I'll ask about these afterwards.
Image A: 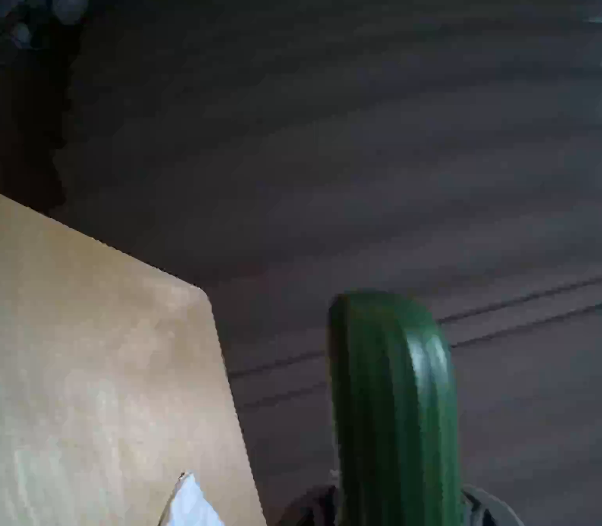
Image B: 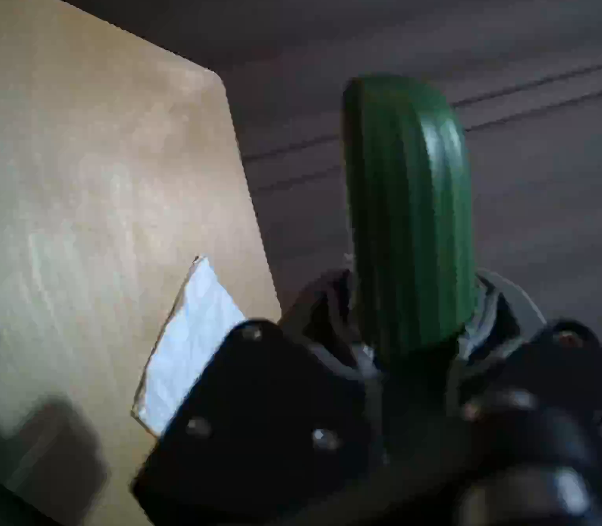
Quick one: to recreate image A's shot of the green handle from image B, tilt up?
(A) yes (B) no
A
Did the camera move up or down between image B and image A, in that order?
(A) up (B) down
A
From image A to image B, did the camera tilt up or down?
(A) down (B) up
A
